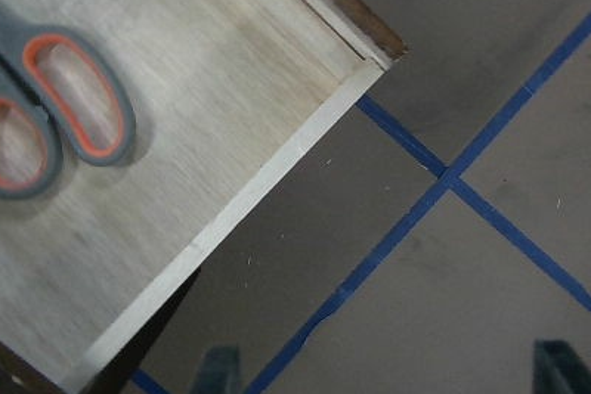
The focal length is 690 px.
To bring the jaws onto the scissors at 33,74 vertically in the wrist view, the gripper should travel 65 mm up.
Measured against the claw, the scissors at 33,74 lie left.
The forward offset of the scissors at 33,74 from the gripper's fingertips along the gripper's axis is 161 mm.
